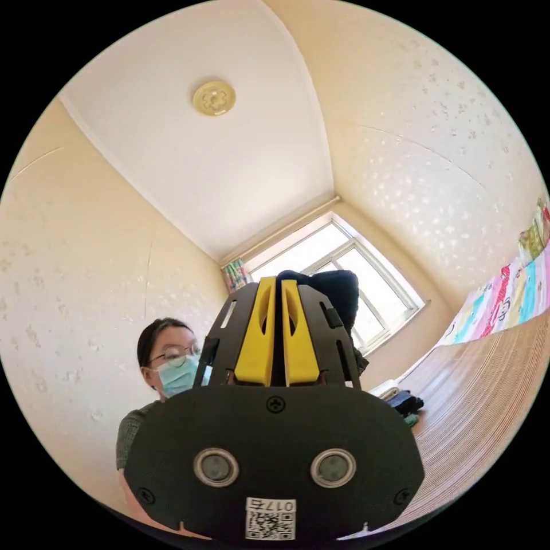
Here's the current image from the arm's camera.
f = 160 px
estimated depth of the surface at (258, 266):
111 in
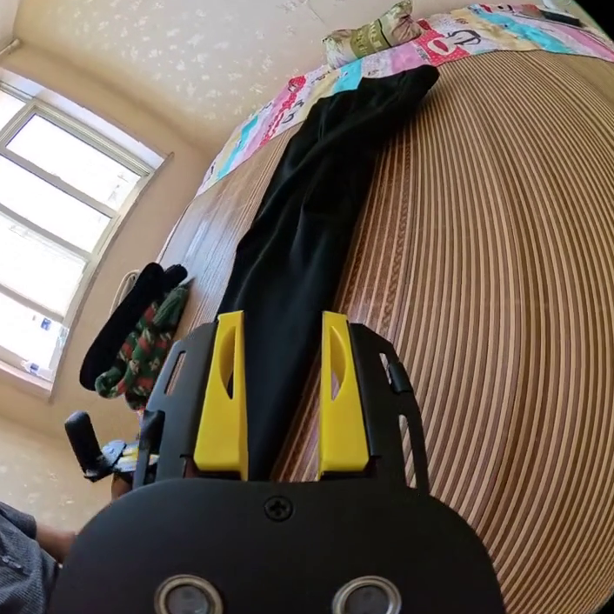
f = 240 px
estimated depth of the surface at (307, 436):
8 in
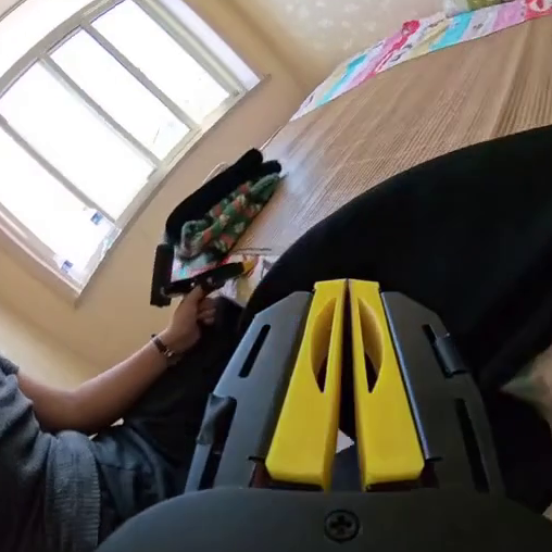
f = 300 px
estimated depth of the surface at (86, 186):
69 in
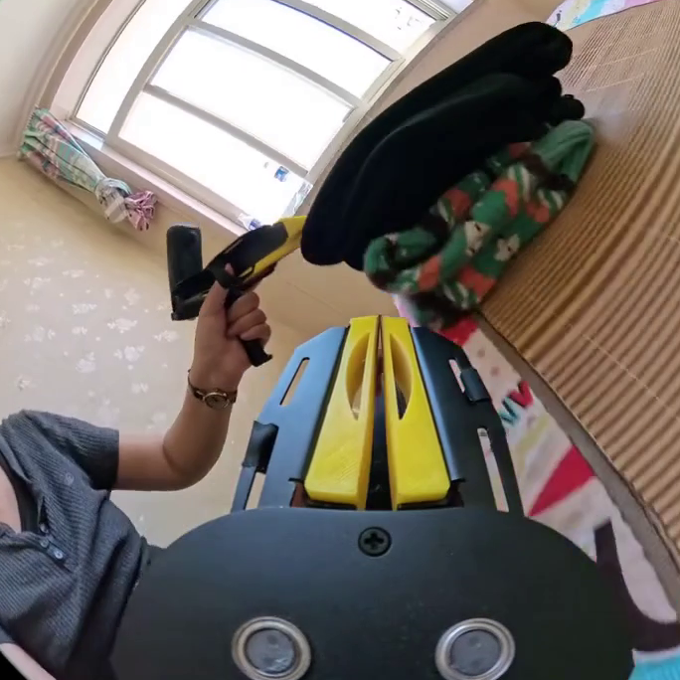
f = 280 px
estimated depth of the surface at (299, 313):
64 in
